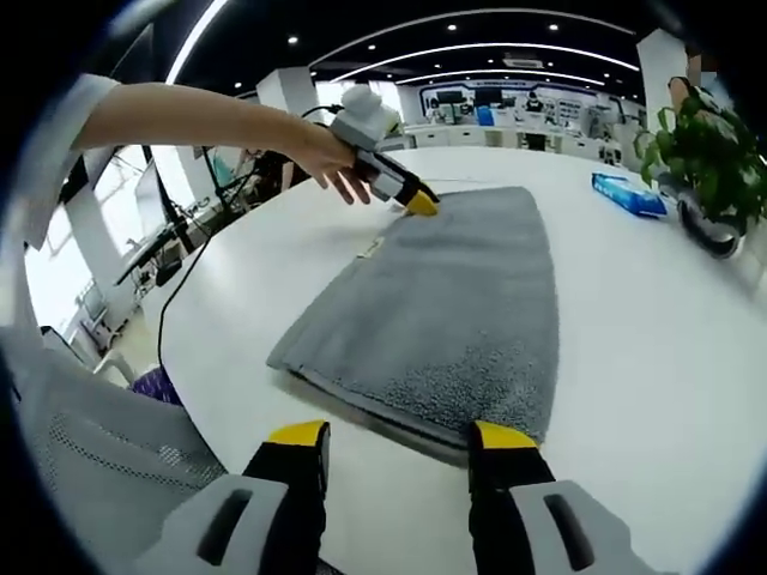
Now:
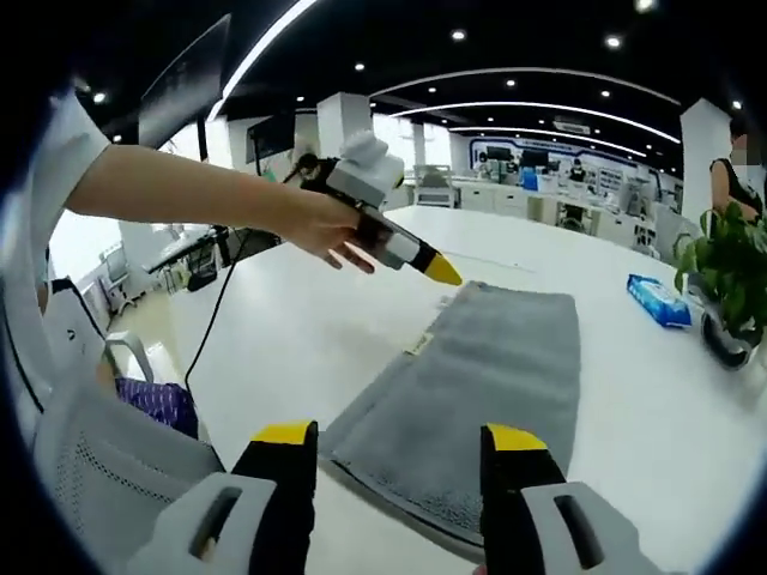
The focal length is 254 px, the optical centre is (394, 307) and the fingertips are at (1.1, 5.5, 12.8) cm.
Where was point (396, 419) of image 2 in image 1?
[351, 316]
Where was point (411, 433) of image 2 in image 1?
[368, 325]
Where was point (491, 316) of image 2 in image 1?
[443, 214]
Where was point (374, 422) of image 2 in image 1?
[328, 322]
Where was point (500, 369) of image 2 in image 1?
[456, 254]
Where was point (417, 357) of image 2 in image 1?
[370, 259]
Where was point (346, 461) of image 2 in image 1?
[298, 366]
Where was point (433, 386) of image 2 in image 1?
[388, 281]
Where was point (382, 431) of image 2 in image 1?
[337, 329]
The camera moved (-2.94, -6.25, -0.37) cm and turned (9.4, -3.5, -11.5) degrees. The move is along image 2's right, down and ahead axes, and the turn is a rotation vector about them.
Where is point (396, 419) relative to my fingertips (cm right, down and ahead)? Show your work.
Match in image 1: (351, 316)
Lens distortion: too large to triangulate
Depth ≈ 20.1 cm
Right of the camera ≈ 0.2 cm
Down from the camera ≈ 9.6 cm
Offset = (right, down, depth) − fingertips = (0.2, 9.6, 20.1) − (1.1, 5.5, 12.8) = (-0.9, 4.1, 7.3) cm
Is that point where the fingertips would close? no
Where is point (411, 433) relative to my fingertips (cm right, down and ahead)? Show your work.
Match in image 1: (368, 325)
Lens distortion: too large to triangulate
Depth ≈ 19.0 cm
Right of the camera ≈ 1.4 cm
Down from the camera ≈ 10.3 cm
Offset = (right, down, depth) − fingertips = (1.4, 10.3, 19.0) − (1.1, 5.5, 12.8) = (0.3, 4.8, 6.2) cm
Is that point where the fingertips would close? no
